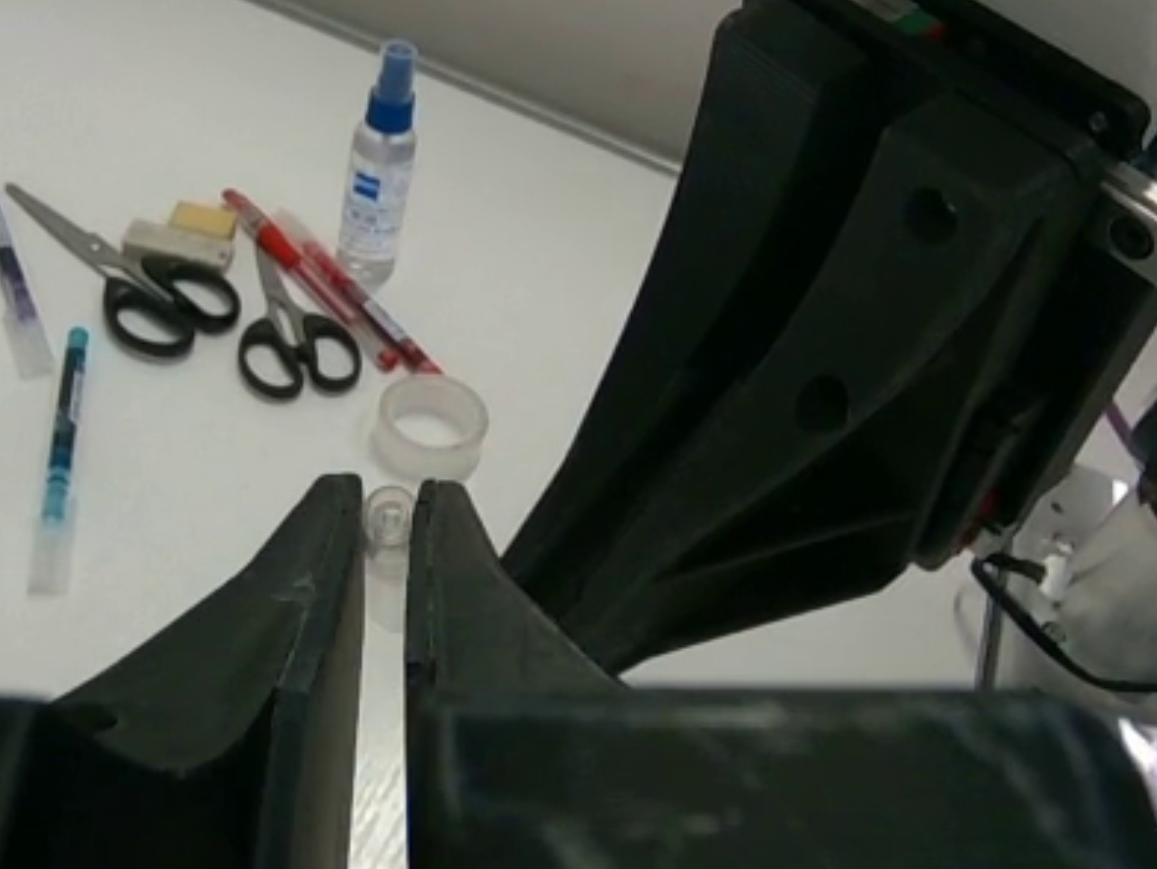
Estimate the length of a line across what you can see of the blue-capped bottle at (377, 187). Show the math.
True size ≈ 12.5 cm
Opposite edges: (362, 280), (401, 42)
Size in pixels = √((401 - 362)² + (280 - 42)²) = 241 px
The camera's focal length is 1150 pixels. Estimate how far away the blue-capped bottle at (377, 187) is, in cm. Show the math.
Distance from the camera = focal length × true size / size in pixels = 1150 × 12.5 / 241 = 59.6 cm
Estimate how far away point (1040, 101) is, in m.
0.15
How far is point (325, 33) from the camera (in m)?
0.78
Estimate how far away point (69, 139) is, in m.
0.65
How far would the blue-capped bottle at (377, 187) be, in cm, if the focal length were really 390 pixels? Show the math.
Distance from the camera = focal length × true size / size in pixels = 390 × 12.5 / 241 = 20.2 cm
